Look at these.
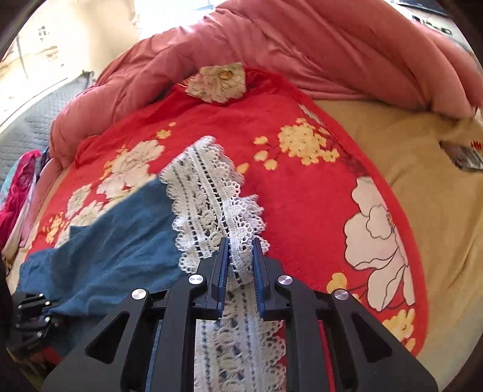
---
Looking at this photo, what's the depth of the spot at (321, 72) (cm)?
Approximately 27.9 centimetres.
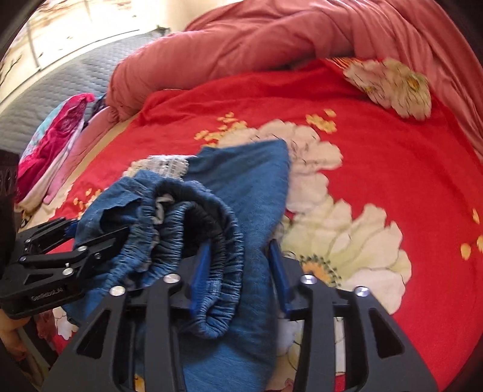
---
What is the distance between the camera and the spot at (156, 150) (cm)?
Approximately 29.9 centimetres.
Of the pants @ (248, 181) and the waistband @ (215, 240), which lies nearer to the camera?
The waistband.
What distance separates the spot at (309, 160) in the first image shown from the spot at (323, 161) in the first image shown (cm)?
Approximately 1.4 centimetres.
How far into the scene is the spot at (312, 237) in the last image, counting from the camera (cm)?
Approximately 12.9 centimetres.
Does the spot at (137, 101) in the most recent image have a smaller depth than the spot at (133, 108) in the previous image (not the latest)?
No.
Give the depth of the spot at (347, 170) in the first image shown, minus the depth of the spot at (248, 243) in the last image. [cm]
5.0 centimetres.
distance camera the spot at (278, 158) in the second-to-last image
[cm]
Approximately 19.9 centimetres.
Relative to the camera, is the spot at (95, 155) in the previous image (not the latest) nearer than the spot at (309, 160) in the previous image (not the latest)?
No.
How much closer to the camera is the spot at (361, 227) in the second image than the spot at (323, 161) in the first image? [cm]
5.7 centimetres.
